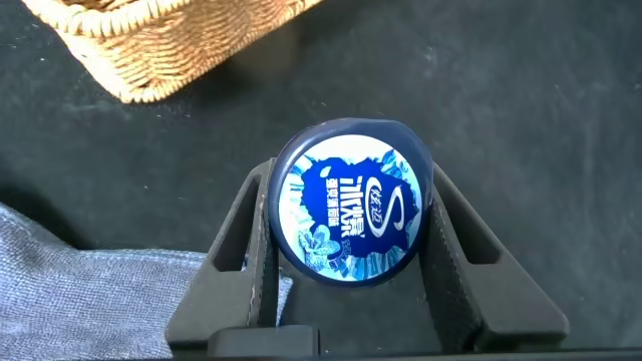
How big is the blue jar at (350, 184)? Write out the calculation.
Physical size ~ 4.7 cm
Endpoints: (345, 285), (354, 118)
Apparent size = sqrt((354 - 345)**2 + (285 - 118)**2) = 167 px
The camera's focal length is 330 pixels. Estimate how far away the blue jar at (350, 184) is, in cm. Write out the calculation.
Distance from the camera = focal length * physical size / apparent size = 330 * 4.7 / 167 = 9.3 cm
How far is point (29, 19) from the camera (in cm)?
18.3
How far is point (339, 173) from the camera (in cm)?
8.8
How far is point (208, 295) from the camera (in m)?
0.073
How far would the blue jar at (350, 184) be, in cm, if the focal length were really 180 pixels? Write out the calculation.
Distance from the camera = focal length * physical size / apparent size = 180 * 4.7 / 167 = 5.1 cm
